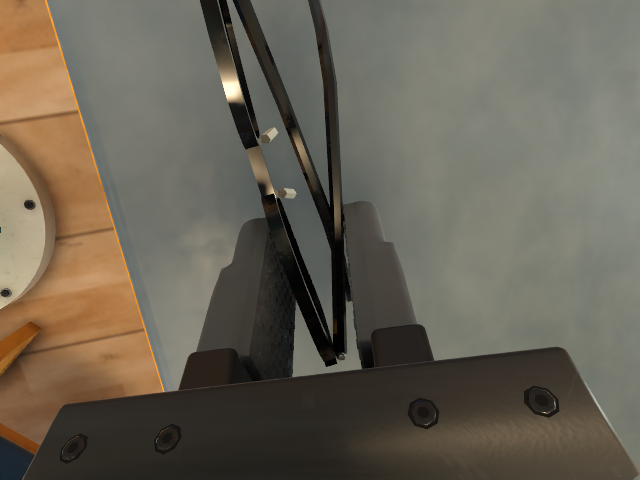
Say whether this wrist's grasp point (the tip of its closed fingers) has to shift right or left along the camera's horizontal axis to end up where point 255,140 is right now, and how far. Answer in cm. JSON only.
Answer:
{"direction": "left", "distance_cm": 1.7}

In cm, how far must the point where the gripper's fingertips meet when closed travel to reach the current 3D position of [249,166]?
11.6

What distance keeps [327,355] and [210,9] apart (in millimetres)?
100

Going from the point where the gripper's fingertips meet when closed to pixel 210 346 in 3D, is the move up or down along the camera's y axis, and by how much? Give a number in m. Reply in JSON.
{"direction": "down", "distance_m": 0.020}

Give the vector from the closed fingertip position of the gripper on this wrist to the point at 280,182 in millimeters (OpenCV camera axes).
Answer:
(-24, -41, 100)

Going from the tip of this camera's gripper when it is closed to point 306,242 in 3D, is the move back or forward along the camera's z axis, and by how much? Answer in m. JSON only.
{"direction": "forward", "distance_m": 0.110}

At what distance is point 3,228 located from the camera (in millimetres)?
911

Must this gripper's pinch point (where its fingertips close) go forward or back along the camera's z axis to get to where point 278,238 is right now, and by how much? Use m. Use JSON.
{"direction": "back", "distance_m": 0.028}

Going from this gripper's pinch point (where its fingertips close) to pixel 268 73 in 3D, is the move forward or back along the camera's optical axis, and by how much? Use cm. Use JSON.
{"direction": "back", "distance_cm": 2.8}

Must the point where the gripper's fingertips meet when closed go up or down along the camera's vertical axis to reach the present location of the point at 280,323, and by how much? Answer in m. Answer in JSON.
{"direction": "down", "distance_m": 0.021}

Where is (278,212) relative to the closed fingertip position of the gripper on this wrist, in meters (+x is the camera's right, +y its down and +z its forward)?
(-0.011, -0.012, -0.027)

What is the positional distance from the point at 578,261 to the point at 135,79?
0.32m

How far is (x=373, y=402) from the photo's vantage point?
60 millimetres

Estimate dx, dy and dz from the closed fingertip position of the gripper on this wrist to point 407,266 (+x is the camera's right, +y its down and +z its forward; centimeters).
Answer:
(6.2, 1.4, 12.3)

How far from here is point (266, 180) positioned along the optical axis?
4.27 inches

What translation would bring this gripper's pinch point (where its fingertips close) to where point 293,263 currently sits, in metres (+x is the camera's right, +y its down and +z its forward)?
(-0.007, 0.003, -0.026)

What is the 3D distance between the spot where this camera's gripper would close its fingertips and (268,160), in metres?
0.11

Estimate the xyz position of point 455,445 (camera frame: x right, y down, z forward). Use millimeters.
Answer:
(20, 30, 53)

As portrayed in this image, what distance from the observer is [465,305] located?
266mm
